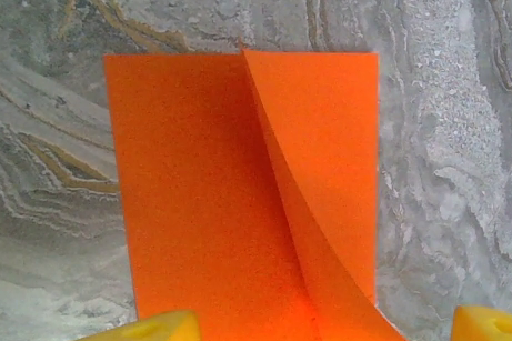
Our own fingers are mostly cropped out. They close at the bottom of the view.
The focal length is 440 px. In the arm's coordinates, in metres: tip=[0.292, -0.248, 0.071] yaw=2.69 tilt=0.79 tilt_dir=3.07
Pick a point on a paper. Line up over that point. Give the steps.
Paper: pixel (222, 234)
Where the gripper would land: (201, 260)
Error right in the image ≈ 0.007 m
Error up in the image ≈ 0.007 m
Image right, in the arm's axes = (cos(yaw), sin(yaw)) = (cos(2.69), sin(2.69)) = (-0.900, 0.436)
Image up, in the arm's axes = (-sin(yaw), cos(yaw)) = (-0.436, -0.900)
Move = error right × image right + error up × image up = 0.007 × (-0.900, 0.436) + 0.007 × (-0.436, -0.900) = (-0.009, -0.003) m
New position = tip + move = (0.292, -0.248) + (-0.009, -0.003) = (0.283, -0.251) m
Length of the move = √((-0.009)² + (-0.003)²) = 0.009 m
Lined up before moving (within 0.02 m)? 0.009 < 0.02, so yes
